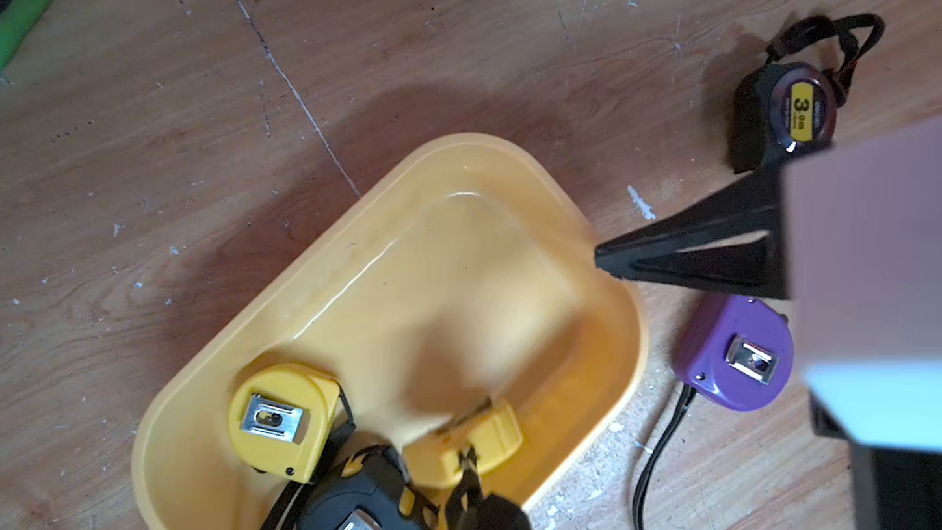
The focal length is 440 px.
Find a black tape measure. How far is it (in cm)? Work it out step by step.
Pixel: (788, 100)
Edge pixels: (756, 70), (837, 108)
Size in the image = sqrt((837 - 756)^2 + (108 - 70)^2) = 89 px
Real size: about 5.7 cm
Depth = focal length * real size / size in the image = 440 * 5.7 / 89 = 28.2 cm
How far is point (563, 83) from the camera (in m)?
0.290
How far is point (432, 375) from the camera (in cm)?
28.0
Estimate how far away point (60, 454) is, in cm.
25.2
